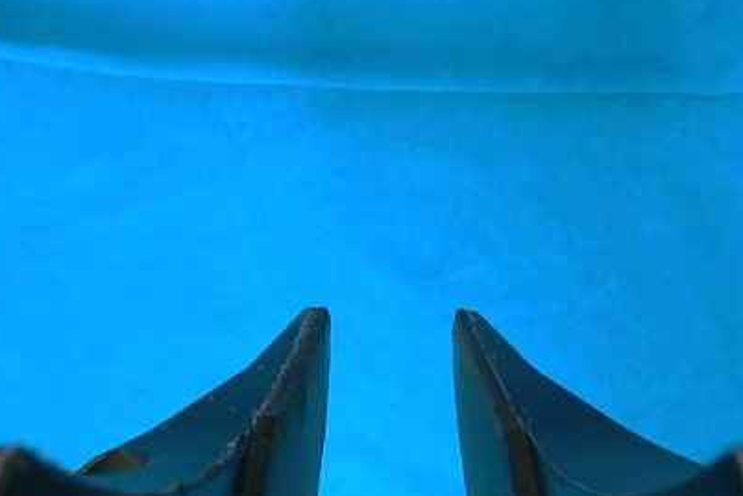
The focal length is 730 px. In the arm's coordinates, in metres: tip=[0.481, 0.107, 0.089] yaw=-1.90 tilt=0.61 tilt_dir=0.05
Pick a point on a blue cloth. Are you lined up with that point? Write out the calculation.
Blue cloth: at (614, 82)
Where the gripper would land if it went straight down: (453, 225)
Offset right in the image: about 0.043 m
Offset up in the image: about 0.043 m
Image right, in the arm's axes = (cos(yaw), sin(yaw)) = (cos(-1.90), sin(-1.90)) = (-0.323, -0.946)
Image up, in the arm's axes = (-sin(yaw), cos(yaw)) = (0.946, -0.323)
Move = offset right * image right + offset up * image up = 0.043 * (-0.323, -0.946) + 0.043 * (0.946, -0.323) = (0.027, -0.055) m
Target = tip + move = (0.481, 0.107) + (0.027, -0.055) = (0.508, 0.052) m
Length of the move = sqrt(0.027^2 + (-0.055)^2) = 0.061 m
Lined up (within 0.02 m)? 0.061 >= 0.02, so no
